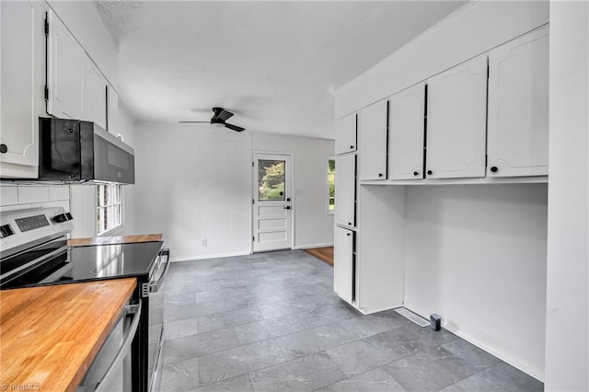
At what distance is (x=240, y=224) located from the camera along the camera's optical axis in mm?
4992

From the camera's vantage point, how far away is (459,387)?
5.50 ft

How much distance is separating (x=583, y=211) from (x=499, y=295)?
1363 mm

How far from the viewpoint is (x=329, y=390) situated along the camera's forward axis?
5.44 feet

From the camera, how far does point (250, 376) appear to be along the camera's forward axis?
1782 millimetres

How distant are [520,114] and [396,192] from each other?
1413 mm

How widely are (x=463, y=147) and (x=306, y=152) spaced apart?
3963 millimetres

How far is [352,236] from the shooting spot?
2680mm

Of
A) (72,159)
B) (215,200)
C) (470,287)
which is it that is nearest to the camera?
(72,159)

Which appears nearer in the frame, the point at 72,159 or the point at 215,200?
the point at 72,159

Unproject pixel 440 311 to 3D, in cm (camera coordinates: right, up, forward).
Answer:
(135, -107, 243)

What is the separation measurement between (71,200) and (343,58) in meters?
2.39

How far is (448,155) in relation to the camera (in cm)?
175

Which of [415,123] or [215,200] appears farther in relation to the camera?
[215,200]

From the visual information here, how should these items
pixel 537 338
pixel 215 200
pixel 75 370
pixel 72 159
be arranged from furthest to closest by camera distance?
pixel 215 200 → pixel 537 338 → pixel 72 159 → pixel 75 370

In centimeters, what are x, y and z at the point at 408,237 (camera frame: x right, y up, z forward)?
(119, -44, 275)

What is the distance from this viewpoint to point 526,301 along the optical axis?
1.83 metres

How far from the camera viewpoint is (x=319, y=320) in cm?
254

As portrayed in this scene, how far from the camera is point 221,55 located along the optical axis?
2.21 meters

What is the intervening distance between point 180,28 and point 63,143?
125cm

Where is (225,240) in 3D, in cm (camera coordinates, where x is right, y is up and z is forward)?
(-129, -83, 488)

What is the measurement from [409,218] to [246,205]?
3.12 metres
